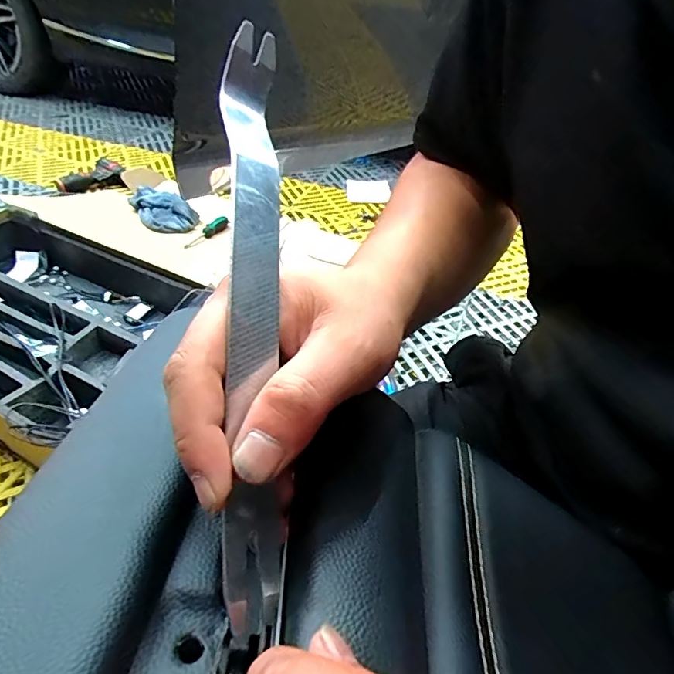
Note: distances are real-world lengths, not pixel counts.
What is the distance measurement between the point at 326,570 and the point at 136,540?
0.224 feet

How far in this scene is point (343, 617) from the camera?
6.25 inches

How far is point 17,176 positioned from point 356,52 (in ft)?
4.164

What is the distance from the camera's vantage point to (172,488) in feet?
0.617

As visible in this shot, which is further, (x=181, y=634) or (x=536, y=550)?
(x=536, y=550)

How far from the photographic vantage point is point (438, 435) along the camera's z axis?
0.264 m

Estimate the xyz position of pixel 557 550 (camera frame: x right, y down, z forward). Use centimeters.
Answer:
(10.8, 10.5, 23.4)

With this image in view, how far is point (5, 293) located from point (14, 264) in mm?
206

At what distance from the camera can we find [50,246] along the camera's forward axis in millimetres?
1144

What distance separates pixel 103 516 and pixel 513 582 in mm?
174

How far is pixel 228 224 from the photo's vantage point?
1.428 m

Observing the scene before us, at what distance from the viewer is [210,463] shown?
0.508 ft

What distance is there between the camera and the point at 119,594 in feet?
0.491

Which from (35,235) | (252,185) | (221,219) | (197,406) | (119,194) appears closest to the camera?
(197,406)

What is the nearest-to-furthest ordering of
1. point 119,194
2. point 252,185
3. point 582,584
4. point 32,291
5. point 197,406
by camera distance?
point 197,406
point 252,185
point 582,584
point 32,291
point 119,194

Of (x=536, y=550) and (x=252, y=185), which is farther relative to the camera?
(x=536, y=550)

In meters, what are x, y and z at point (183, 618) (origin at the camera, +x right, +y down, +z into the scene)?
(-0.052, 0.096, 0.162)

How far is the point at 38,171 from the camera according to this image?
5.735 feet

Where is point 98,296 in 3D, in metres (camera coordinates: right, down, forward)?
(-0.550, -0.094, 1.103)

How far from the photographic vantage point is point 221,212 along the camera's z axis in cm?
141.4

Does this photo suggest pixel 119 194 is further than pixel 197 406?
Yes

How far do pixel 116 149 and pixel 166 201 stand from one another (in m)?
0.652

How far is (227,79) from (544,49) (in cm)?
14.8
